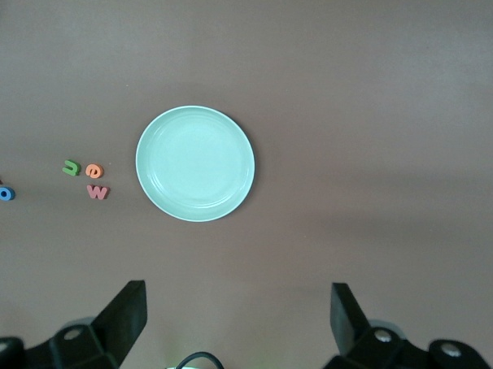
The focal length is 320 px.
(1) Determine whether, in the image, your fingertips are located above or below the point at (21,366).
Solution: In the image, the fingertips are above the point at (21,366).
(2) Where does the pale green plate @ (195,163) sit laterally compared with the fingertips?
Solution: About 101mm to the left.
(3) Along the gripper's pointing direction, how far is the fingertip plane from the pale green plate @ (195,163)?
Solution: Around 390mm forward.
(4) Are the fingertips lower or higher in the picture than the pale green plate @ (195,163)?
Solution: In the picture, the fingertips appear lower than the pale green plate @ (195,163).
